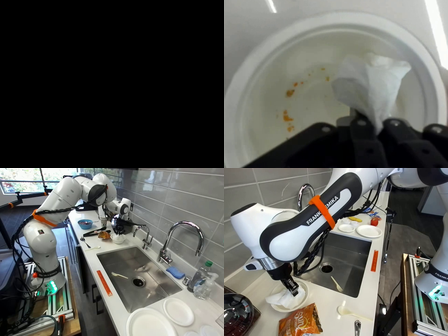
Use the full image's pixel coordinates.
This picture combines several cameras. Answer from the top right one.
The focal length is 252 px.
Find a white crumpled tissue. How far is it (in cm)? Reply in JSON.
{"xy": [369, 83], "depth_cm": 14.1}
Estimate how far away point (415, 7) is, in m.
0.218
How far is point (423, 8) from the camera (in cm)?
21.9
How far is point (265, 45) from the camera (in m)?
0.179
